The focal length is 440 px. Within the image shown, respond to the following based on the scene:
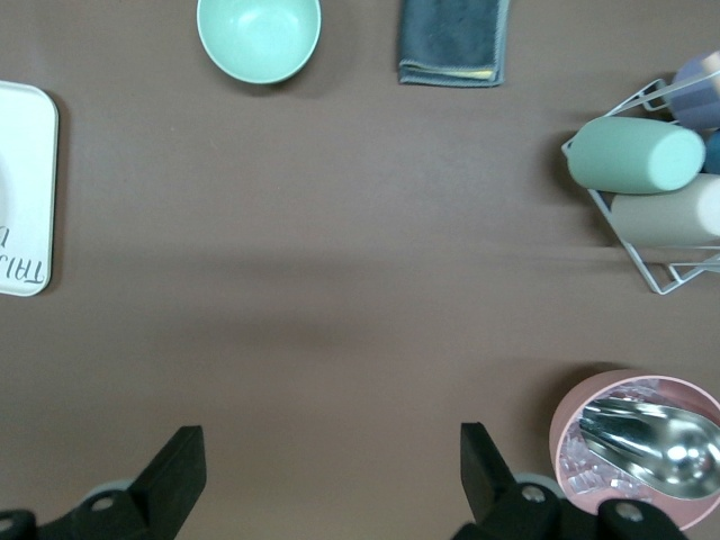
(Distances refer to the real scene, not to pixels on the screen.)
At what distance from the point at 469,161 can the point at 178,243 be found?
0.38 metres

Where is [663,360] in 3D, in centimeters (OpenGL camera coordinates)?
(38.7, -11.4, -55.5)

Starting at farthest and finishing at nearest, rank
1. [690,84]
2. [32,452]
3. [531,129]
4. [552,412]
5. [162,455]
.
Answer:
[32,452]
[552,412]
[531,129]
[690,84]
[162,455]

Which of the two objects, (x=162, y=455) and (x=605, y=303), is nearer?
(x=162, y=455)

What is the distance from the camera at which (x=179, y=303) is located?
0.57 m

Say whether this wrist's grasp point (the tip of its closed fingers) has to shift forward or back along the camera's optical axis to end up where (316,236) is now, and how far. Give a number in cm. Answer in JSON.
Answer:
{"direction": "forward", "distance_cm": 38.8}

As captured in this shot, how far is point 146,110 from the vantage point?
538 millimetres

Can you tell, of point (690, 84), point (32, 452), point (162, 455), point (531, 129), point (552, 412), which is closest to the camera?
point (162, 455)

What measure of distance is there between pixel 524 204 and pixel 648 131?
0.536 feet

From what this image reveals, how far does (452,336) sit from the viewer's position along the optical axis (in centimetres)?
56.3

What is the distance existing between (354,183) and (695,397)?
462 millimetres

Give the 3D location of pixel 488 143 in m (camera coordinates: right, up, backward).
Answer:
(0.153, 0.156, -0.527)

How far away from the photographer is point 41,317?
582mm

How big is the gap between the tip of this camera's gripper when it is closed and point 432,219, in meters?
0.41

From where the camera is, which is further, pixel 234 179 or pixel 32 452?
pixel 32 452

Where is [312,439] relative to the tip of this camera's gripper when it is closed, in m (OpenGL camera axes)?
(-0.058, -0.168, -0.427)

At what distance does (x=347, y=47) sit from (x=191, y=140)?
0.728ft

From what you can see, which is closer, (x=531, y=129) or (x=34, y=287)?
(x=531, y=129)

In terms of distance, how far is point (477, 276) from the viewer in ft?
1.81

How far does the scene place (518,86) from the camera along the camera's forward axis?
1.695 feet

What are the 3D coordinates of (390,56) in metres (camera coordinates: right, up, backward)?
(0.034, 0.257, -0.518)

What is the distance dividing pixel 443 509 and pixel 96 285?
22.01 inches

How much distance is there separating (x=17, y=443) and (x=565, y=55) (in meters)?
0.89

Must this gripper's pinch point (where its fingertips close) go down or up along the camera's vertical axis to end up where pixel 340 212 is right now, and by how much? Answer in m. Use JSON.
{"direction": "up", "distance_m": 0.135}

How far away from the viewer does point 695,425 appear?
48.8 cm

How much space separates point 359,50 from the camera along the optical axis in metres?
0.52

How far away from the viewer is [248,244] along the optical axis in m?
0.56
